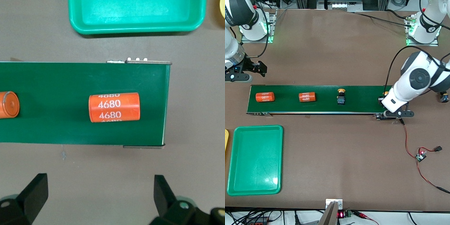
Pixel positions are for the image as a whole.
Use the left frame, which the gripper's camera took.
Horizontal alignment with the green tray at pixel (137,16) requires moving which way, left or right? Right.
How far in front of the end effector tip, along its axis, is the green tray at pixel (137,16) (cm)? Approx. 21.7 centimetres.
